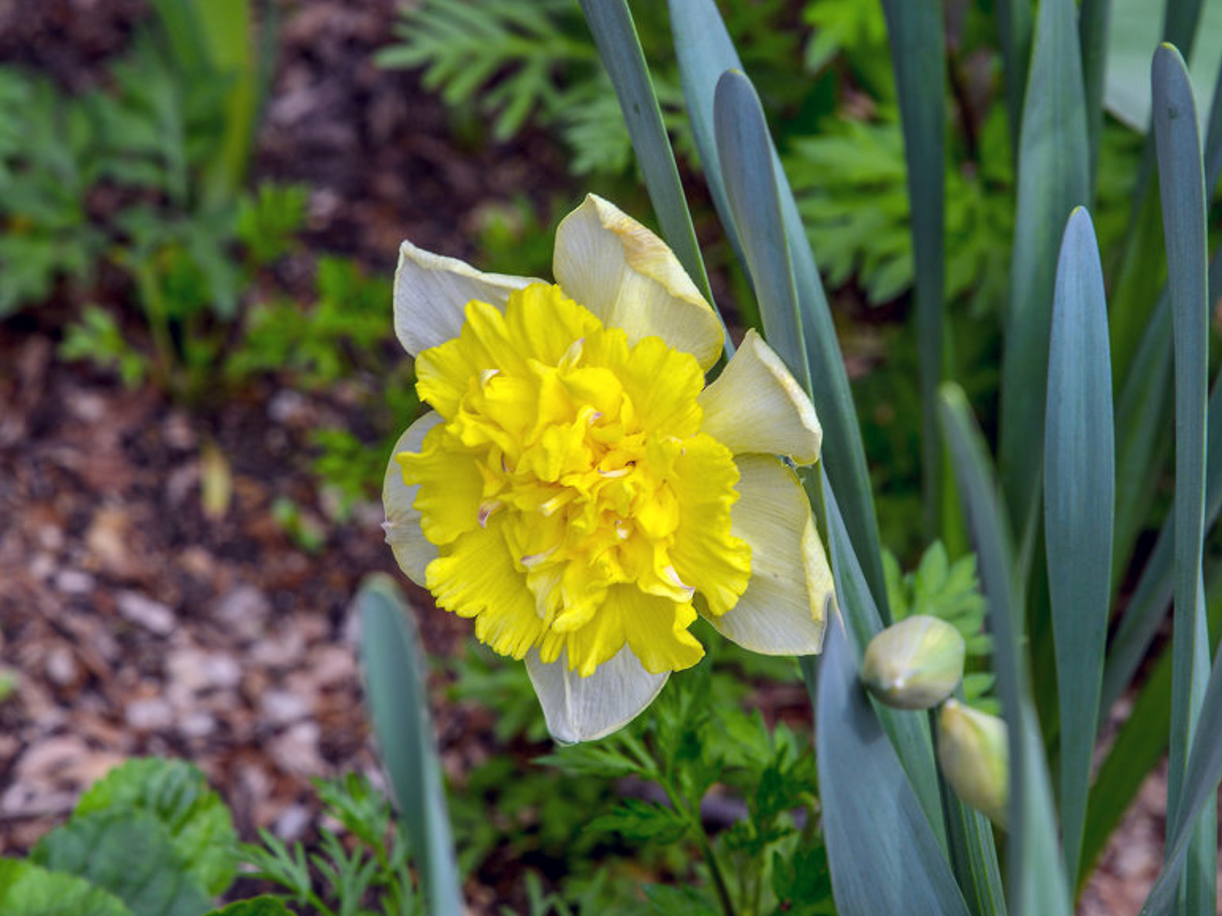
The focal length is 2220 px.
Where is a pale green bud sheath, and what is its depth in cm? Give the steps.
Pixel: (975, 758)
Edge pixels: (956, 702), (999, 824)
Size in the image = √((999 - 956)² + (824 - 702)²) = 129 px
Physical size ≈ 2.1 cm
Depth = focal length · physical size / size in the image = 2220 · 2.1 / 129 = 36.1 cm
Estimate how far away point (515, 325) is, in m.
0.407
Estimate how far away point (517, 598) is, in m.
0.418
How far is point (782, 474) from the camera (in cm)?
40.8
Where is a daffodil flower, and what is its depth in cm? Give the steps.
Pixel: (603, 471)
Edge pixels: (454, 259), (701, 653)
Size in the image = √((701 - 454)² + (653 - 259)²) = 465 px
Physical size ≈ 8.5 cm
Depth = focal length · physical size / size in the image = 2220 · 8.5 / 465 = 40.6 cm
